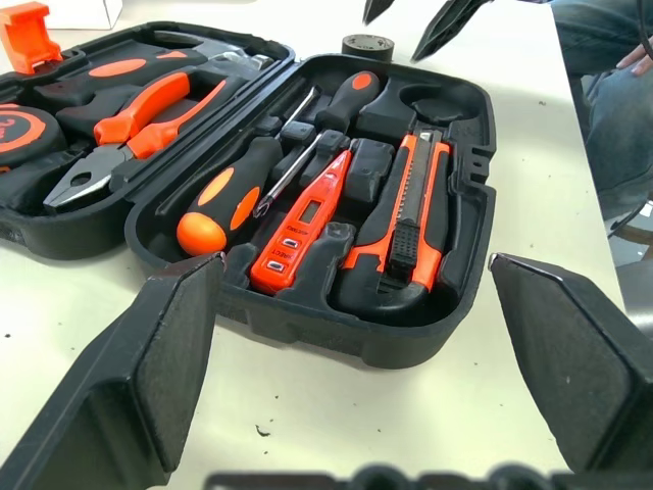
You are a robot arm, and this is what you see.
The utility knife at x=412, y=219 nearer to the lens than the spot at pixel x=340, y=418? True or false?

false

